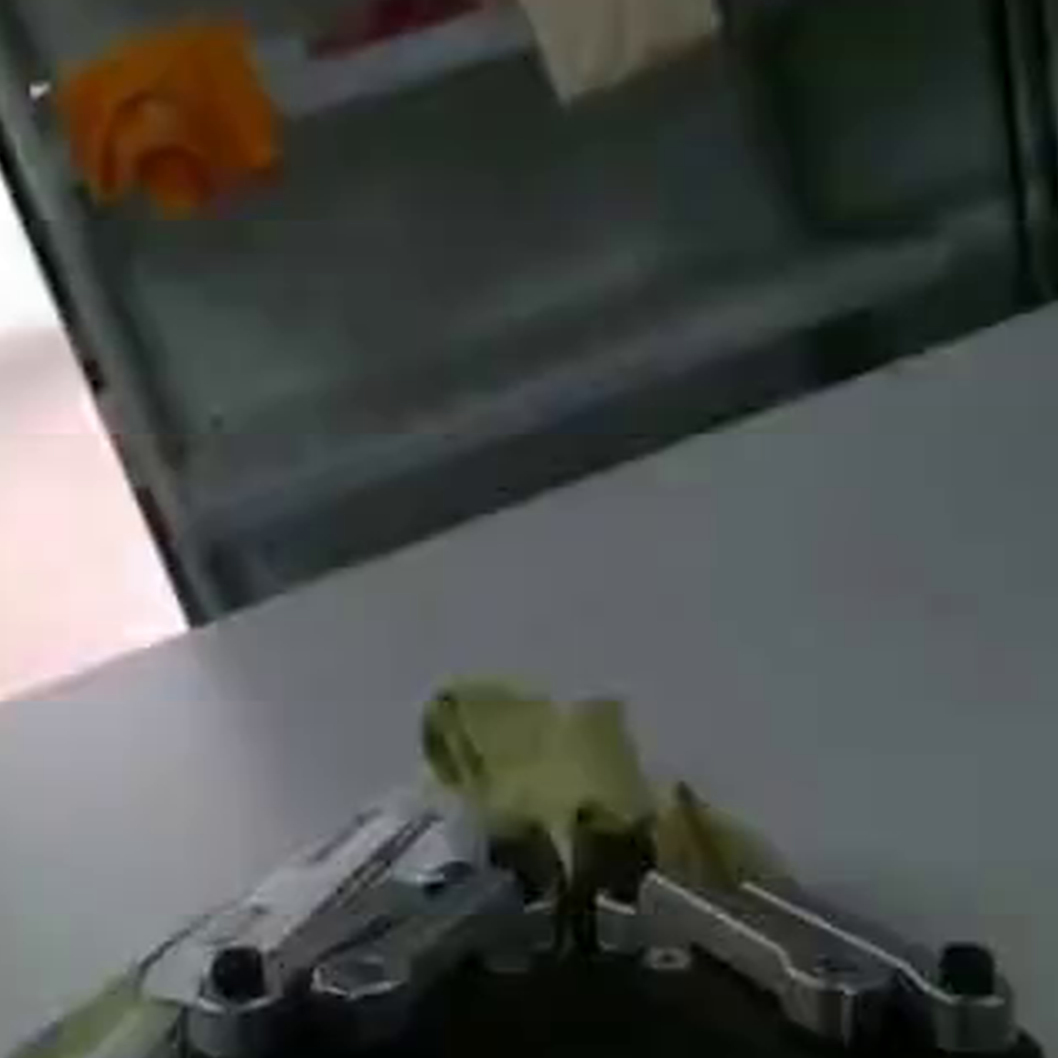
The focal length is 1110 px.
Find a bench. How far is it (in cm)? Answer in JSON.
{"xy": [1032, 585], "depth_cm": 38.3}
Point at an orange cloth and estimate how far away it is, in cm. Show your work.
Location: (171, 108)
Edges: (71, 157), (265, 87)
Apparent size = sqrt((265 - 71)**2 + (157 - 87)**2) = 206 px
Actual size ~ 18.9 cm
Distance from the camera = focal length * actual size / apparent size = 1110 * 18.9 / 206 = 101.8 cm
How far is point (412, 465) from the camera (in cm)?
115.3
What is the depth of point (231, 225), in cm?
139.4
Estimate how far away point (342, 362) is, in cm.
148.2
